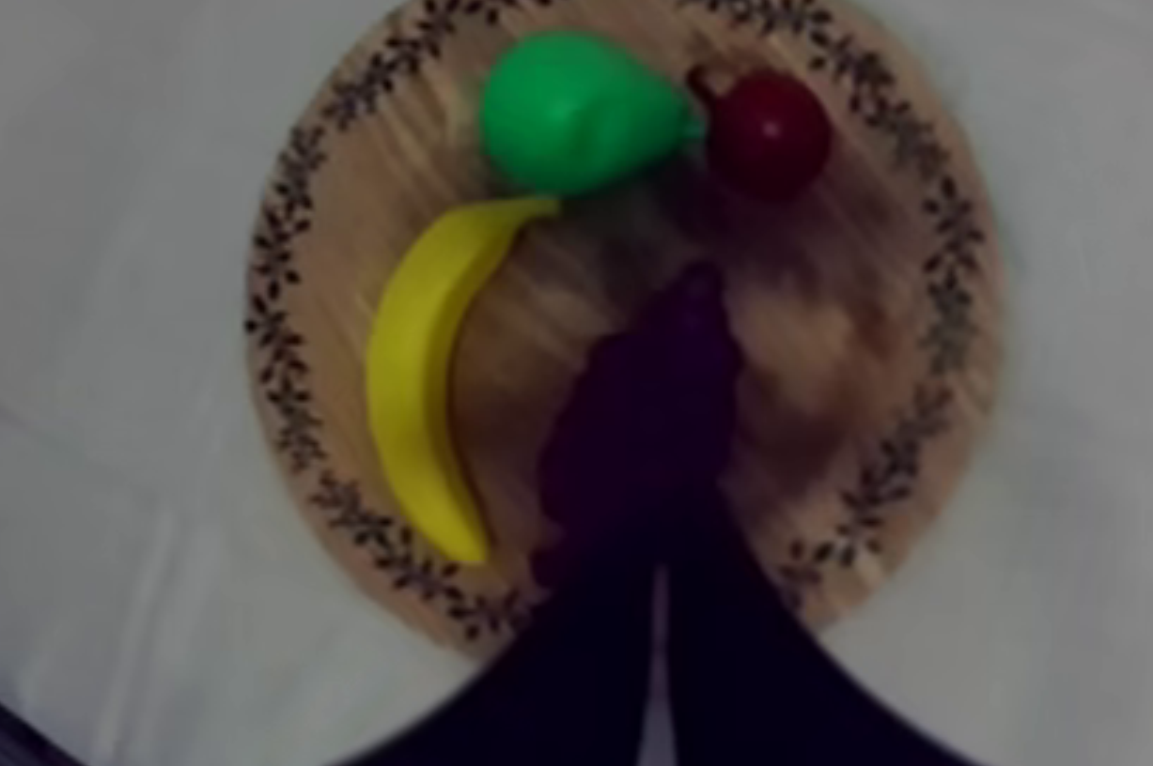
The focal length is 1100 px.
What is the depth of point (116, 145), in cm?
46.1
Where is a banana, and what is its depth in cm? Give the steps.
Location: (449, 263)
Edges: (411, 523), (478, 203)
Apparent span = √((478 − 411)² + (523 − 203)²) = 327 px
Physical span ≈ 12.5 cm
Distance = focal length × physical span ÷ apparent span = 1100 × 12.5 ÷ 327 = 42.0 cm
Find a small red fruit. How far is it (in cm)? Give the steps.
Location: (765, 136)
Edges: (756, 195), (761, 71)
Apparent span = √((761 − 756)² + (195 − 71)²) = 124 px
Physical span ≈ 4.5 cm
Distance = focal length × physical span ÷ apparent span = 1100 × 4.5 ÷ 124 = 39.9 cm
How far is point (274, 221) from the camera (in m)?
0.441
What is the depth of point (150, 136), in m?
0.459
